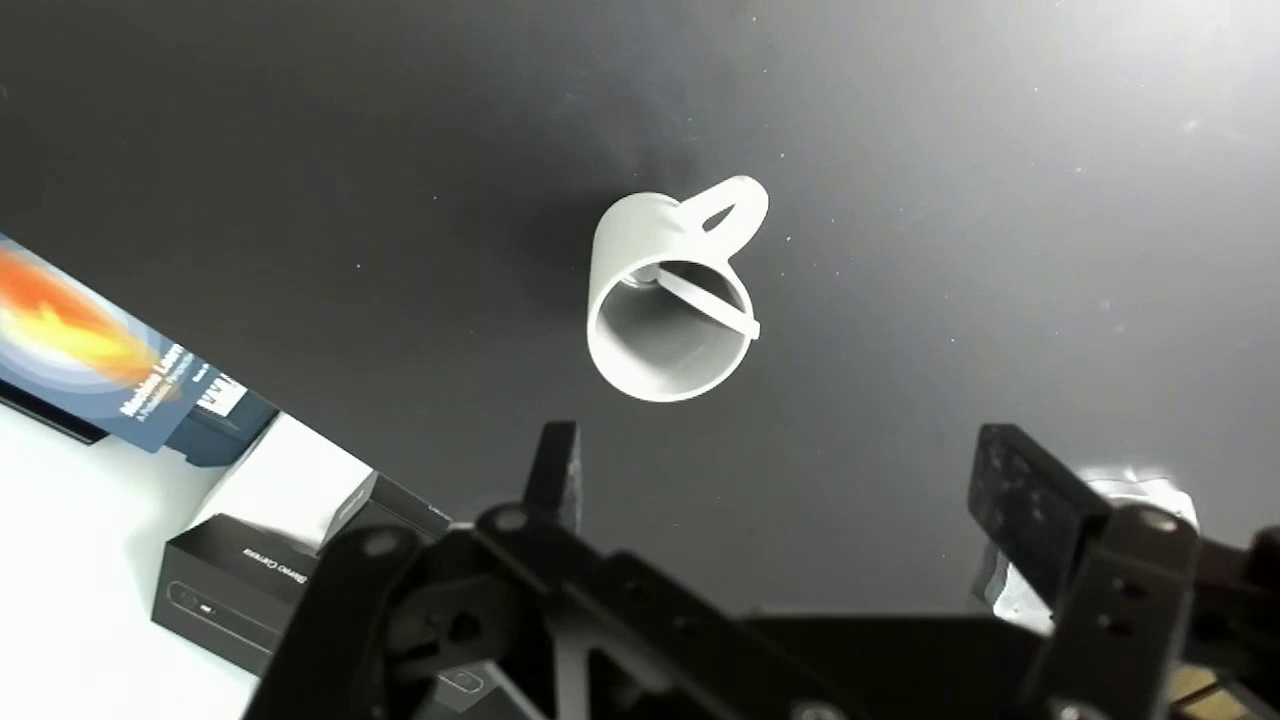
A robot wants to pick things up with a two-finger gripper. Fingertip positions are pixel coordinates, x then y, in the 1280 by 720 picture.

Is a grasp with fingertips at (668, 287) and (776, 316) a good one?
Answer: Yes

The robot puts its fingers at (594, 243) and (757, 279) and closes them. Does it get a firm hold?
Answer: Yes

